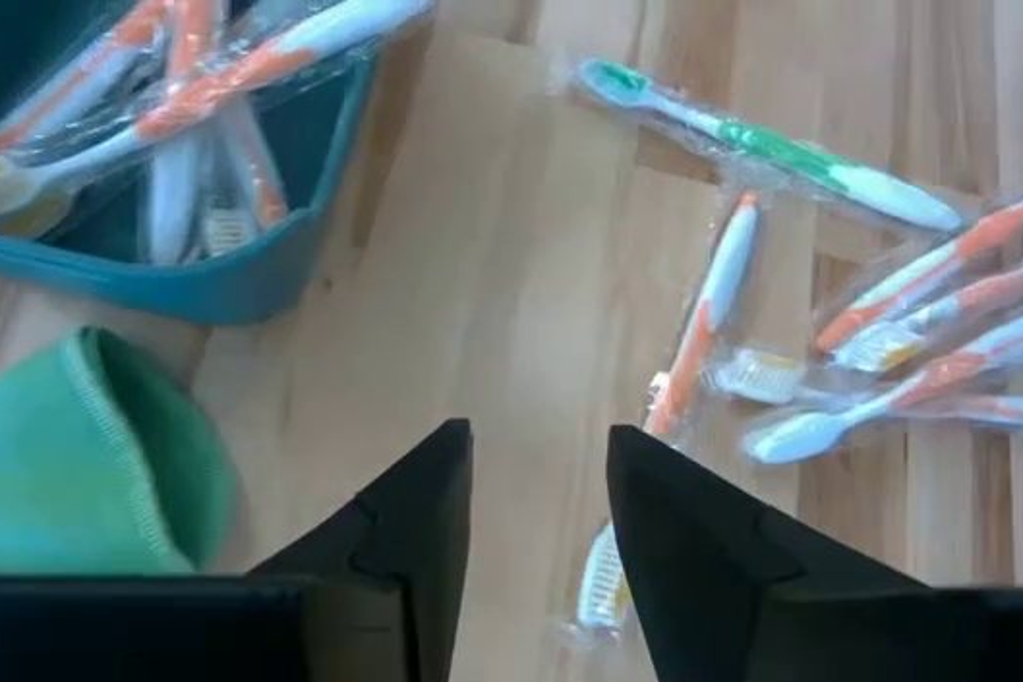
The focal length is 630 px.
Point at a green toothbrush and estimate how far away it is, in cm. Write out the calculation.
Location: (627, 89)
Opposite edges: (578, 69), (959, 225)
Size in the image = sqrt((959 - 578)**2 + (225 - 69)**2) = 412 px
Physical size ~ 17.8 cm
Depth = focal length * physical size / size in the image = 630 * 17.8 / 412 = 27.2 cm
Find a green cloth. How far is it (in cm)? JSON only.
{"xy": [60, 476], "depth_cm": 18.3}
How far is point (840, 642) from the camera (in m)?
0.048
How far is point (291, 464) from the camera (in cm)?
21.2
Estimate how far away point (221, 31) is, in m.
0.210
